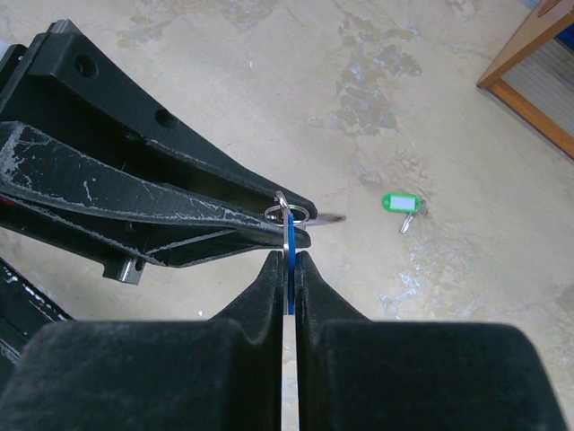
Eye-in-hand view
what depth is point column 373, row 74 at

0.466 m

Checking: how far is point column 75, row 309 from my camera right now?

0.409 m

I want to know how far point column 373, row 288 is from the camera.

0.434 m

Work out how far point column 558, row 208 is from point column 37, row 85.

0.557 m

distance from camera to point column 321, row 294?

0.095 m

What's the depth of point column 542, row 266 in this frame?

0.450 m

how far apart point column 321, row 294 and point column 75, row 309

0.419 m

